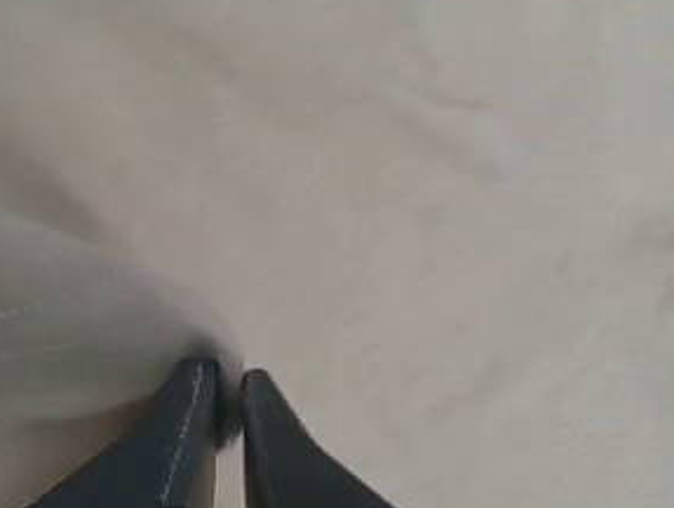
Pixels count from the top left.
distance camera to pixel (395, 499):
24.4 cm
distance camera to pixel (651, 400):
27.3 cm
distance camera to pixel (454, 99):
23.4 cm
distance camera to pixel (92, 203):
20.2 cm
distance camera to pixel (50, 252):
19.7 cm
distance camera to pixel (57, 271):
19.7 cm
